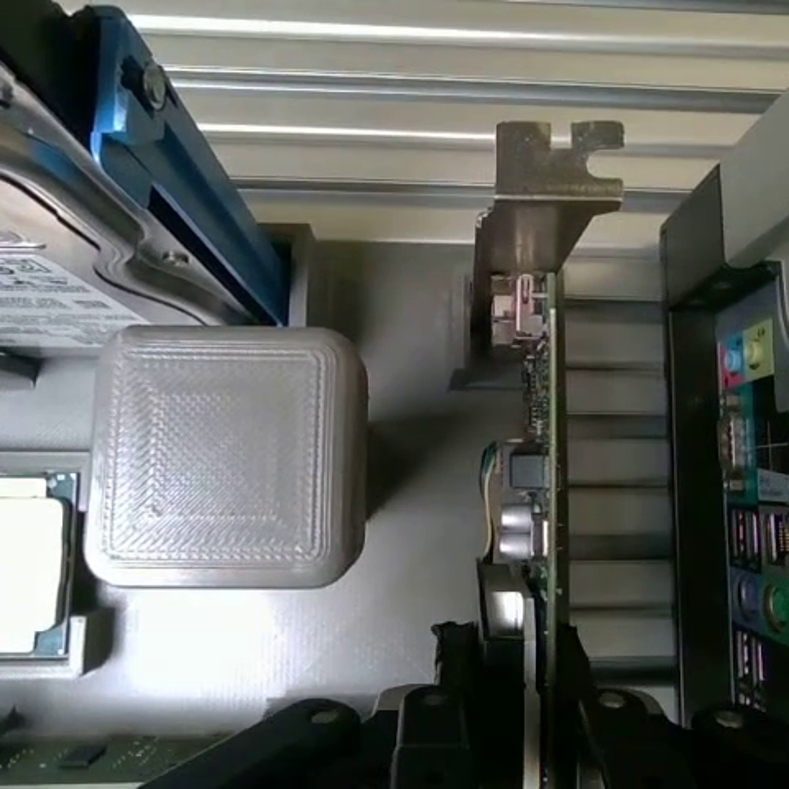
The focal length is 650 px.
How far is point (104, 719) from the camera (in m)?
0.19
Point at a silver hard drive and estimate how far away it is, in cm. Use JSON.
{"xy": [22, 249], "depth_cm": 10.8}
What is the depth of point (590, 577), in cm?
21.1
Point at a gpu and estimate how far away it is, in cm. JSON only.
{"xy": [546, 479], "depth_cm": 12.5}
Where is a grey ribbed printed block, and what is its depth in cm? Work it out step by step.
Position in the image: (227, 454)
Opposite edges: (90, 456), (364, 459)
Apparent size = sqrt((364 - 90)^2 + (459 - 456)^2) = 274 px
Actual size: about 2.9 cm
Depth = focal length * actual size / apparent size = 650 * 2.9 / 274 = 6.9 cm
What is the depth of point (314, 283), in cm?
18.4
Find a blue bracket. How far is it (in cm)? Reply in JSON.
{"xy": [193, 179], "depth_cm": 11.1}
